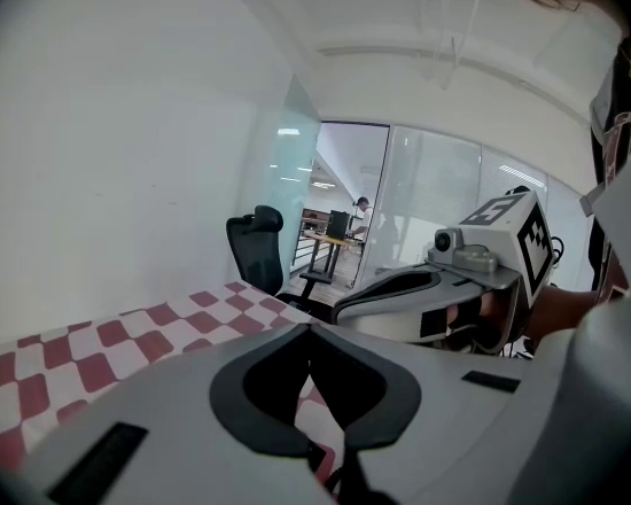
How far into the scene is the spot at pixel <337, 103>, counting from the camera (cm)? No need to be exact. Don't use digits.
one hundred sixty-nine centimetres
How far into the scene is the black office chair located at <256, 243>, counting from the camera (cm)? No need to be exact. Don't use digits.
one hundred four centimetres
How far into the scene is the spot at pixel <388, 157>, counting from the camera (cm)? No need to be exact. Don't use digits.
one hundred seventy centimetres
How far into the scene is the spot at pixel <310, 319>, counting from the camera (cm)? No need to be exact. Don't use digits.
fifty-four centimetres
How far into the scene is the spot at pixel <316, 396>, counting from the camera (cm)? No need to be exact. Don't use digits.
twenty-eight centimetres
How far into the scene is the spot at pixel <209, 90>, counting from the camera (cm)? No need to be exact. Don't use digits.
sixty-four centimetres
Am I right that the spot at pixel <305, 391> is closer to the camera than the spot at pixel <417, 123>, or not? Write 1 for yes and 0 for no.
1
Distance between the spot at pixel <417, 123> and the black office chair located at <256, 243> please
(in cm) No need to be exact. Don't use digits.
two hundred thirteen centimetres
